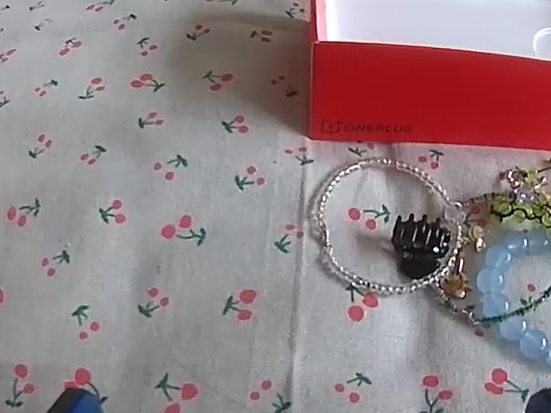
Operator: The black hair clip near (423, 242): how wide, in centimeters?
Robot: About 2 centimeters.
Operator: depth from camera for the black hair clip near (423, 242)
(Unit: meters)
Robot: About 0.20 meters.
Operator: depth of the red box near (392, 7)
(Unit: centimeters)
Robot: About 22 centimeters.
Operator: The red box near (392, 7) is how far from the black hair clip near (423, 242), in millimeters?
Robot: About 119 millimeters.
